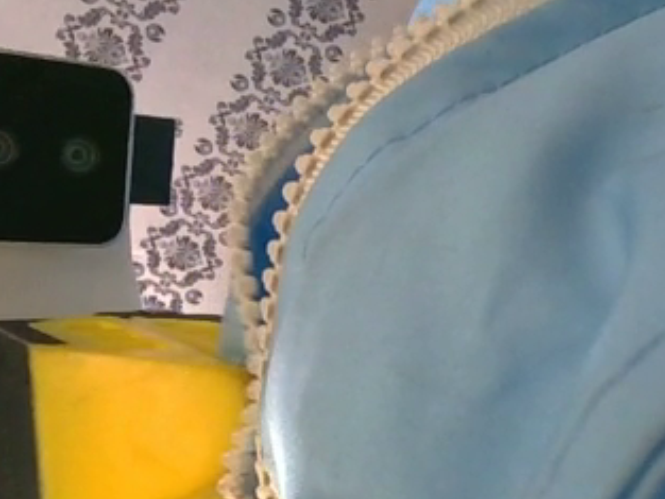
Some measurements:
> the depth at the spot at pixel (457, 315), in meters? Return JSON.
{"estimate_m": 0.068}
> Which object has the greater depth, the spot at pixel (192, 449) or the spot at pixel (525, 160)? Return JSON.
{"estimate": "spot at pixel (192, 449)"}
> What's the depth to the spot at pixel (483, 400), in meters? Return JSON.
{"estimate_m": 0.064}
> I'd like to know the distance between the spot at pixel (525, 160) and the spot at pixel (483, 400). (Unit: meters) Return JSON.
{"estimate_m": 0.021}
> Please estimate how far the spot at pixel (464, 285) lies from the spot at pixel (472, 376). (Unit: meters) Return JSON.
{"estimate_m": 0.008}
